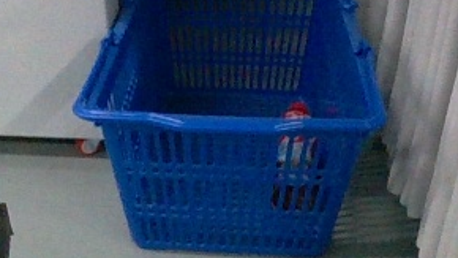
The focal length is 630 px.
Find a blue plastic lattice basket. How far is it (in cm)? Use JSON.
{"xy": [218, 41], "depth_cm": 103.2}
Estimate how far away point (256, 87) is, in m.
1.074
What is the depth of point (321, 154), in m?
0.692
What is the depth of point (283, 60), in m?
1.046
